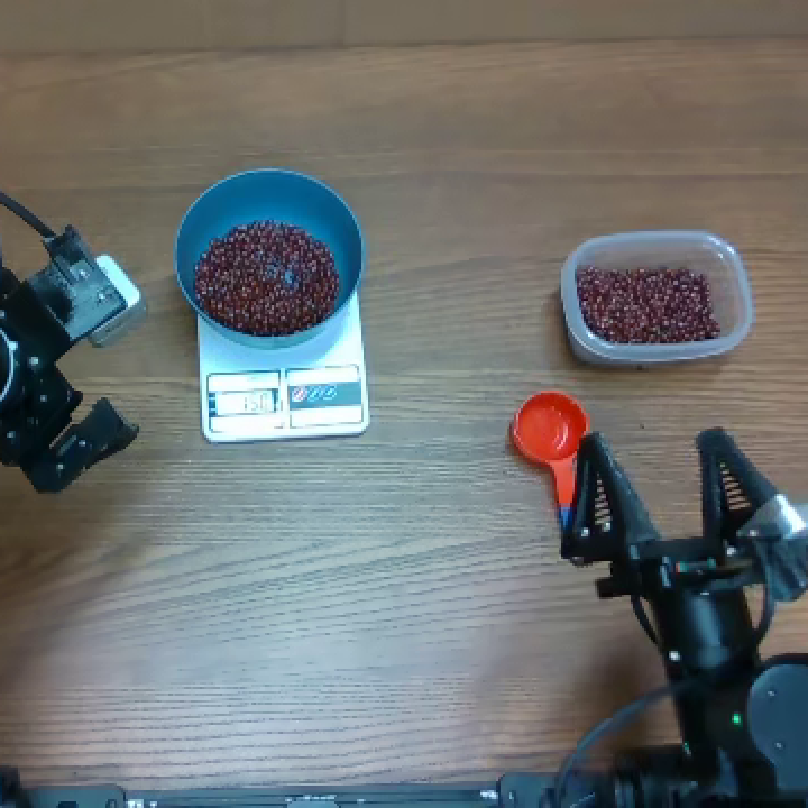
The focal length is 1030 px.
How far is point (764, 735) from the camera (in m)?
0.53
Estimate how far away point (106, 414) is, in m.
0.61
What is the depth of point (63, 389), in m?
0.59
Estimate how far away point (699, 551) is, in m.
0.62
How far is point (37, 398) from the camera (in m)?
0.60
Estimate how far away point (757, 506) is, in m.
0.66
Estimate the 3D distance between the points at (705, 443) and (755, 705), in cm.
21.3
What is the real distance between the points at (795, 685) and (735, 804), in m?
0.11
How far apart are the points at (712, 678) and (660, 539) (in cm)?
8.8
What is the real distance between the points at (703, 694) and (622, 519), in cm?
11.5
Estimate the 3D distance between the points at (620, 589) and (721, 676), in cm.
7.7
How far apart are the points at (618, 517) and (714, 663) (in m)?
0.10
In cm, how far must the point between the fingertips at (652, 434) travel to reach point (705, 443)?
4.8
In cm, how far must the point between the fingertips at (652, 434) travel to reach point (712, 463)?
5.3
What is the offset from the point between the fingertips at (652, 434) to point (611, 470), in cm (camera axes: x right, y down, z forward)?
-4.1, 2.1, -4.1
